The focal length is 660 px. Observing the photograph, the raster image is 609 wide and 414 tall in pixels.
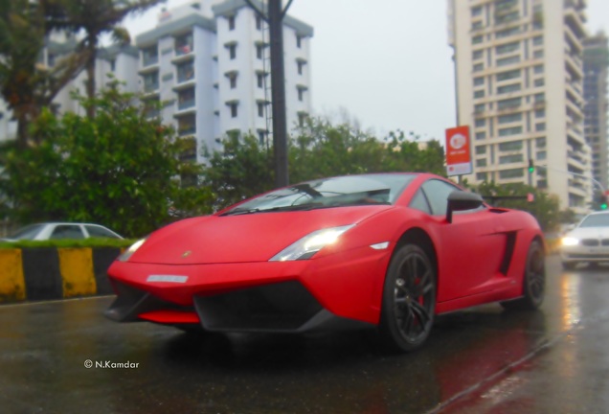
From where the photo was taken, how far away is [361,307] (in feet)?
11.8

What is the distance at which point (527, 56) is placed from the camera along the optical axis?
61.8 meters

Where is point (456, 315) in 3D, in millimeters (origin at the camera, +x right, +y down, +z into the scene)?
(1299, 930, 5625)

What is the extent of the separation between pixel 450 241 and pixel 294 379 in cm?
168

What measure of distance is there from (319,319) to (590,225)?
11572 millimetres

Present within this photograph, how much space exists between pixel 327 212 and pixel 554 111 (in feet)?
250

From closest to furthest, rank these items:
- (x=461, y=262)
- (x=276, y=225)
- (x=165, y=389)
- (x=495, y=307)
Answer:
(x=165, y=389) → (x=276, y=225) → (x=461, y=262) → (x=495, y=307)

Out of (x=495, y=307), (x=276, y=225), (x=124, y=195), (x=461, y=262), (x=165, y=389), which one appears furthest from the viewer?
(x=124, y=195)

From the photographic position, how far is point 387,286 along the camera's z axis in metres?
3.79

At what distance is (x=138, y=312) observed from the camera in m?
3.80

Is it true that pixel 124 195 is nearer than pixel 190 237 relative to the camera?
No

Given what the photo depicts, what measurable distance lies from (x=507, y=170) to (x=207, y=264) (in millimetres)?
70233

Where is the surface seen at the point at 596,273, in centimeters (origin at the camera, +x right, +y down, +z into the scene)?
(486, 111, 1095)

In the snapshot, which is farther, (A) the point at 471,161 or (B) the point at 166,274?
(A) the point at 471,161

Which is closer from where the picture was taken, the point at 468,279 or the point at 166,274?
the point at 166,274

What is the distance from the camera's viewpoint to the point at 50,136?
18.1 meters

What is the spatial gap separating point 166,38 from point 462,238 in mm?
61008

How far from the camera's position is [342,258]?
3566 millimetres

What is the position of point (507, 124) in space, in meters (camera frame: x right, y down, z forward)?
(21.88, -8.95, 71.00)

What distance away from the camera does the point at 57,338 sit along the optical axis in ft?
15.8

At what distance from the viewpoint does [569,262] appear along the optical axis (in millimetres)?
12695

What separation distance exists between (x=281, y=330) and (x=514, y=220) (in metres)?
2.96

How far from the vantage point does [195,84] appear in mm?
59469
